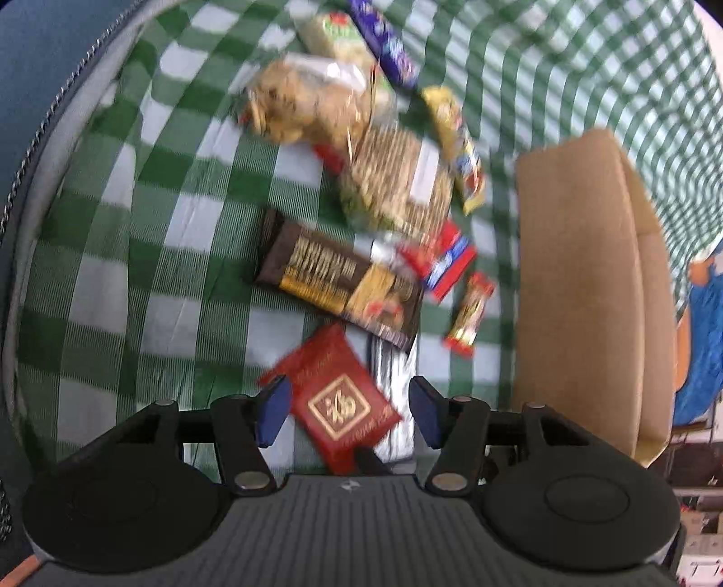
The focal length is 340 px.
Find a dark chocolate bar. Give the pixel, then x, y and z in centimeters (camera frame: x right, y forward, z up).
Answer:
(334, 275), at (-1.1, 19.6, 1.5)

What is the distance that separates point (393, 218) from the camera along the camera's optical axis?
208mm

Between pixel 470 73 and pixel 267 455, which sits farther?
pixel 470 73

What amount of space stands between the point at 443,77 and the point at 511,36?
20.8 cm

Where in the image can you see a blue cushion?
(40, 54)

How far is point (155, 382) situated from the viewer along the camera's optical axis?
0.15 metres

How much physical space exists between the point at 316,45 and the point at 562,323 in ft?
1.05

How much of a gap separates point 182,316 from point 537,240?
32.4 centimetres

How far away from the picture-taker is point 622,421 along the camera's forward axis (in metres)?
0.19

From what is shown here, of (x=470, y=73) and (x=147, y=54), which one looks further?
(x=470, y=73)

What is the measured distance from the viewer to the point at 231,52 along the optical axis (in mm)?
190

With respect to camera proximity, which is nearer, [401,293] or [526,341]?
[401,293]

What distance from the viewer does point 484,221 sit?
1.009ft

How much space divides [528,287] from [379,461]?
0.23 meters

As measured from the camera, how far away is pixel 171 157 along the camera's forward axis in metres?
0.17

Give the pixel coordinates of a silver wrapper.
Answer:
[393, 375]

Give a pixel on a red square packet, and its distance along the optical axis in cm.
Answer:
(334, 398), 19.4 cm

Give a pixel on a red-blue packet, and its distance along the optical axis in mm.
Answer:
(443,262), 259 mm

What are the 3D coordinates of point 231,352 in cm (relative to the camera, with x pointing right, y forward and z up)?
(-6.7, 17.6, -2.8)

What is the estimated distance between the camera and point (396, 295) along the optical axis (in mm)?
219

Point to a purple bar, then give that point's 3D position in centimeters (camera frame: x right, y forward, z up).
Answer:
[384,40], at (2.9, 24.2, 24.1)

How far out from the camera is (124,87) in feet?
0.41

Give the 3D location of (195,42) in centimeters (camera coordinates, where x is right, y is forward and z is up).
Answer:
(-11.9, 17.6, 19.6)
